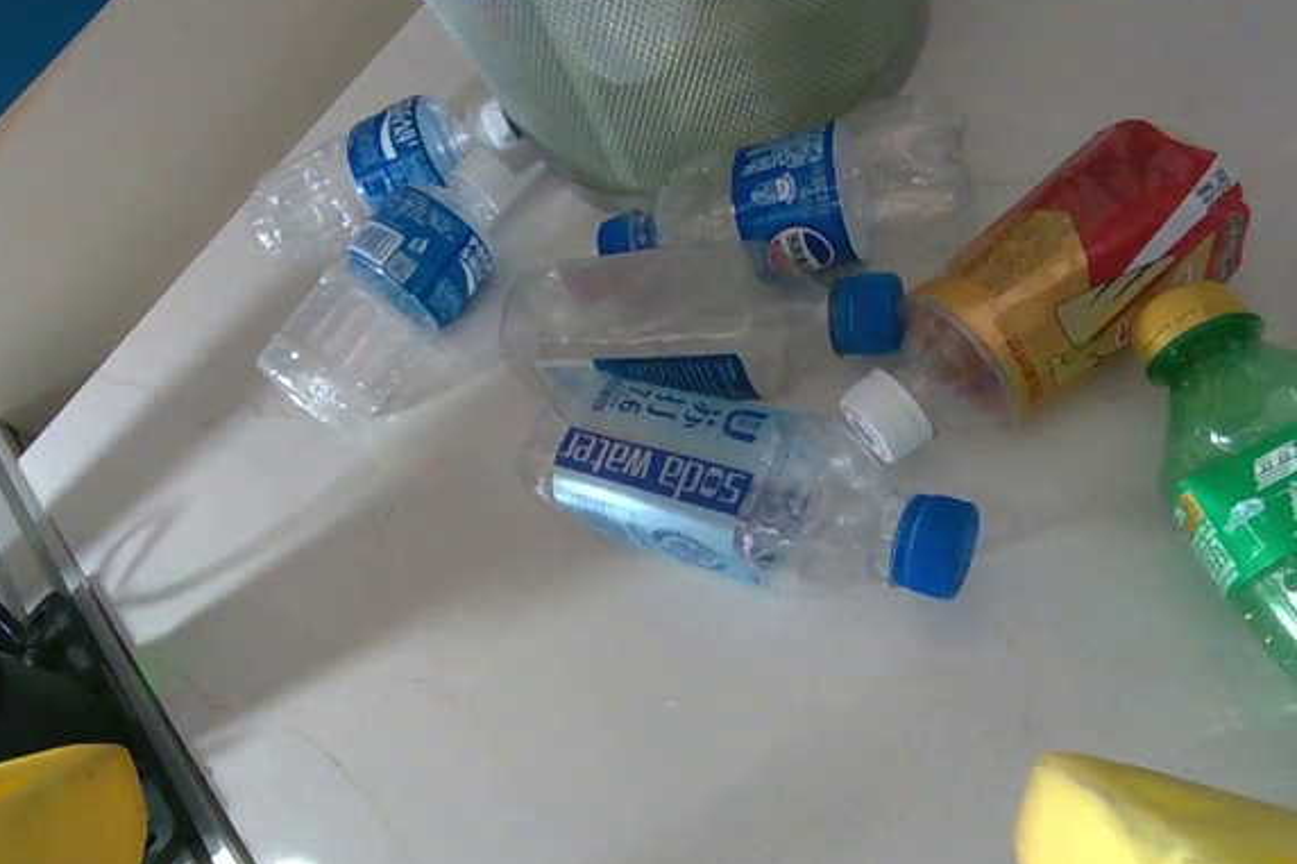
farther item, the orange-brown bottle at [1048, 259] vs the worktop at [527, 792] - the worktop
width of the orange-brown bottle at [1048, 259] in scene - 2 inches
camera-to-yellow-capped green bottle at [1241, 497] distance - 9 inches
